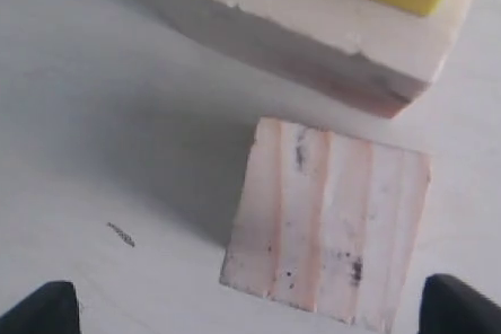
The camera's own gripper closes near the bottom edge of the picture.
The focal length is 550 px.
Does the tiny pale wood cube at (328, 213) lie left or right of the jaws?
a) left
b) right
b)
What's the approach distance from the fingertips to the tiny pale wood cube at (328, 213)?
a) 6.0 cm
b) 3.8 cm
b)
